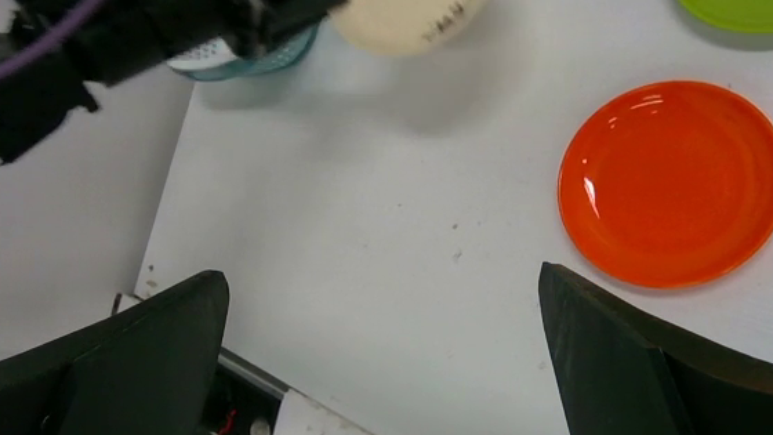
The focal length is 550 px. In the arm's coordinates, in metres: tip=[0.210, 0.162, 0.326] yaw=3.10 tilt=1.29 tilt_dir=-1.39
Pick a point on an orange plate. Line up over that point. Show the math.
Orange plate: at (675, 184)
Spot straight below the gripper: (655, 348)
Error right in the picture ≈ 0.033 m
Error up in the picture ≈ 0.109 m
Picture right, in the arm's axes = (cos(yaw), sin(yaw)) = (cos(3.10), sin(3.10)) = (-0.999, 0.042)
Picture up, in the arm's axes = (-sin(yaw), cos(yaw)) = (-0.042, -0.999)
Move = error right × picture right + error up × picture up = 0.033 × (-0.999, 0.042) + 0.109 × (-0.042, -0.999) = (-0.038, -0.108) m
Target = tip + move = (0.210, 0.162) + (-0.038, -0.108) = (0.172, 0.054) m
Distance to move = √((-0.038)² + (-0.108)²) = 0.114 m
Lined up already (within 0.02 m)? 0.114 ≥ 0.02, so no
